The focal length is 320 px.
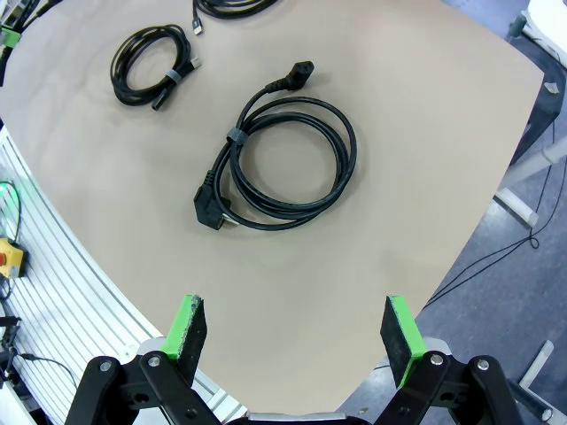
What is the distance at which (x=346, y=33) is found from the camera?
0.368 metres

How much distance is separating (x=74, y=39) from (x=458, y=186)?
72.0 cm

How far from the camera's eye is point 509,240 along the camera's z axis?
3.606ft

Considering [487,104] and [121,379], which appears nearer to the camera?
[121,379]

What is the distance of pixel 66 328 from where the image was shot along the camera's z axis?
55.7 centimetres

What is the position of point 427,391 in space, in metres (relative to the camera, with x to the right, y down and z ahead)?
(0.040, 0.048, 0.074)

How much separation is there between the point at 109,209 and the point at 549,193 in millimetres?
1585

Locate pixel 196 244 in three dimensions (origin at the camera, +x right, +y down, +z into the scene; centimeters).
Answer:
(-10.5, 3.0, 36.8)

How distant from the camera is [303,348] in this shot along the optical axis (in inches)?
13.06

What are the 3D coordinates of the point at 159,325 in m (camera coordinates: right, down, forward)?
(-0.157, 0.132, 0.364)

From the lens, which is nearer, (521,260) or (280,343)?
(280,343)

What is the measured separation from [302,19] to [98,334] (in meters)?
0.666

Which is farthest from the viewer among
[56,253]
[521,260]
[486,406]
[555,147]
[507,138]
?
[521,260]

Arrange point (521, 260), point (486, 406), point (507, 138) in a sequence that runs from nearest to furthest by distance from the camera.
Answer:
point (486, 406) → point (507, 138) → point (521, 260)

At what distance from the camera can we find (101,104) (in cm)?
42.6

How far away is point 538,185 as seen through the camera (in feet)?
3.574

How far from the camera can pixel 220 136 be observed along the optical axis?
0.379 m

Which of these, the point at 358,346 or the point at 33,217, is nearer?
the point at 358,346

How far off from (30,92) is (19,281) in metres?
0.464

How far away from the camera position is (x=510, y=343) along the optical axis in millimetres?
1046

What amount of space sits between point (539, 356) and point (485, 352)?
295 mm

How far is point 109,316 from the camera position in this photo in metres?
0.540

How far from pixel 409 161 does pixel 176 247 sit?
0.954ft
